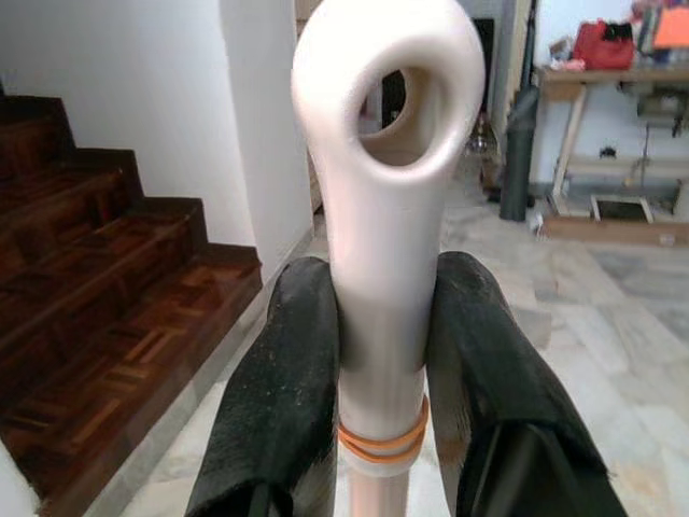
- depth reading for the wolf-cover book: can't see any wolf-cover book
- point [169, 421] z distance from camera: 0.951 meters
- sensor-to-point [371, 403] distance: 0.094 meters
